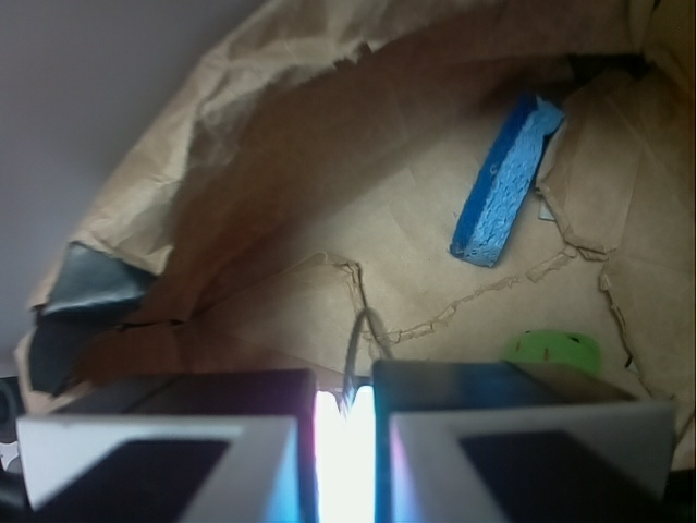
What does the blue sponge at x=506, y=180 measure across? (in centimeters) 2.2 centimeters
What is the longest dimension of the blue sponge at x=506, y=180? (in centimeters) 7.5 centimeters
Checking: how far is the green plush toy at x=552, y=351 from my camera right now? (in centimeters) 15.9 centimeters
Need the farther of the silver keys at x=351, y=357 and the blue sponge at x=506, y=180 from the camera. The silver keys
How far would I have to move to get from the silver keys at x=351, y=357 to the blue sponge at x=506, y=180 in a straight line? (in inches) 4.2 inches
